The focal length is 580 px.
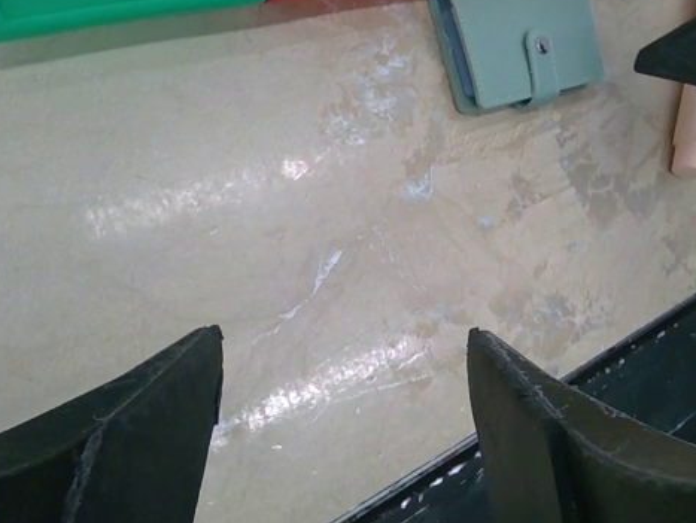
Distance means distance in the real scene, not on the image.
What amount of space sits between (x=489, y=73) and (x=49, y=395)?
0.874 feet

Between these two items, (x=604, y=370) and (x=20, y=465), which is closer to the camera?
(x=20, y=465)

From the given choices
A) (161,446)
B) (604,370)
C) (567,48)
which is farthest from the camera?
(604,370)

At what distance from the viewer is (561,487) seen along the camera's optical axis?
0.077 m

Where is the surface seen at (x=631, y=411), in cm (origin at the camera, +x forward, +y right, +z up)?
(37.0, 18.4, -9.8)

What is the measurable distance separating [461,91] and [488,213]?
72mm

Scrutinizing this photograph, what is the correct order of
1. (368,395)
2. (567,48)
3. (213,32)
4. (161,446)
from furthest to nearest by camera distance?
(567,48) > (368,395) > (213,32) > (161,446)

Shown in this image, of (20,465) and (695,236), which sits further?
(695,236)

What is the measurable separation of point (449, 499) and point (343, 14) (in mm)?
266

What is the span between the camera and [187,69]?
270 millimetres

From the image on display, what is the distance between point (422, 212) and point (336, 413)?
0.380 ft

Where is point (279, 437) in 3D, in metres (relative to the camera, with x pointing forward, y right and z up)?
(0.281, -0.032, -0.084)

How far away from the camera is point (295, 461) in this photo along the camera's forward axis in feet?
0.929

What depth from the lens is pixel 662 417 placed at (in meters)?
0.380

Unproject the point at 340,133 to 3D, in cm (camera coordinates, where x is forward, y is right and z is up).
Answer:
(30.0, -0.4, 6.7)

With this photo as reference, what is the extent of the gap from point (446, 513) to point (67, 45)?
0.293 metres

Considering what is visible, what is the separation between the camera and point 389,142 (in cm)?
31.2

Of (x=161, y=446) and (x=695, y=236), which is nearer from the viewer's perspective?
(x=161, y=446)

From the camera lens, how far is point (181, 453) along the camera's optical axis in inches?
4.57

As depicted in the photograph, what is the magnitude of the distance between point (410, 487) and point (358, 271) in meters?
0.117

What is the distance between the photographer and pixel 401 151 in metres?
0.314

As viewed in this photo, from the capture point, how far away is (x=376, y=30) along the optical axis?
31.1 cm

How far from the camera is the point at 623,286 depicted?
378 mm
